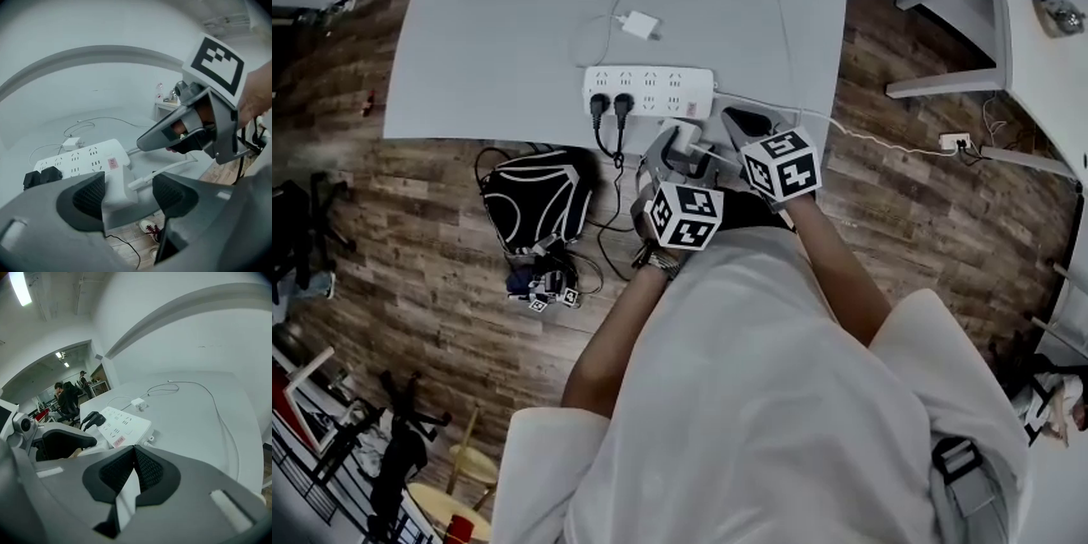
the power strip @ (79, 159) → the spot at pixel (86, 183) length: 116 mm.
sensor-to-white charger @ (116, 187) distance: 91 mm.
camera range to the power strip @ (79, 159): 140 mm.
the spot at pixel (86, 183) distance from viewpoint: 53 mm.
